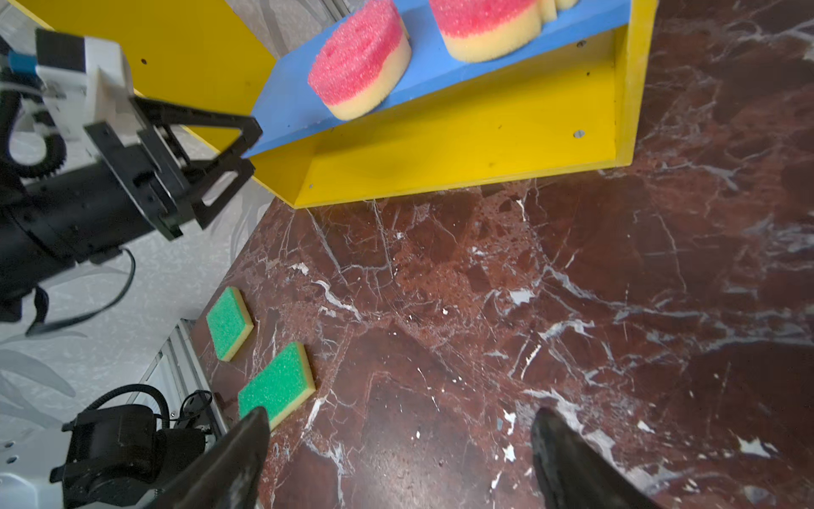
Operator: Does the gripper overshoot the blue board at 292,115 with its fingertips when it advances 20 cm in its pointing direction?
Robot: no
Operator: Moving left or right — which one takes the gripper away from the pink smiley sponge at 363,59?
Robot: right
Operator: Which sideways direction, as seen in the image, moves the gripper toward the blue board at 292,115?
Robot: left
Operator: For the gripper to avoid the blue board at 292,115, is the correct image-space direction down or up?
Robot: down
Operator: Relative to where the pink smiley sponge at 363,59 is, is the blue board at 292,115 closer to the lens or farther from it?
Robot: farther
